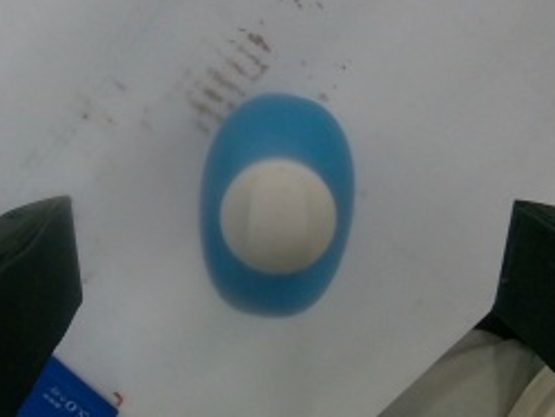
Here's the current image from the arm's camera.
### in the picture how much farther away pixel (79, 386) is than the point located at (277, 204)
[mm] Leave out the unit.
213

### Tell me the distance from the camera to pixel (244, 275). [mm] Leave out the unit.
148

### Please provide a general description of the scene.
A blue oval object with a round white part on top rests on a pale surface that bears some brown smudges. Dark gripper fingers extend into view from the left and right edges. Part of a blue item with white print is visible at the lower left, and a pale object is partly visible at the lower right.

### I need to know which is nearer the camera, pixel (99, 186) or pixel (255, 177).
pixel (255, 177)

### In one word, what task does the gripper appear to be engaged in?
Grasping

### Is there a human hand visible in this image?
No, there is not.

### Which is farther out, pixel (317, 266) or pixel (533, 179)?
pixel (533, 179)

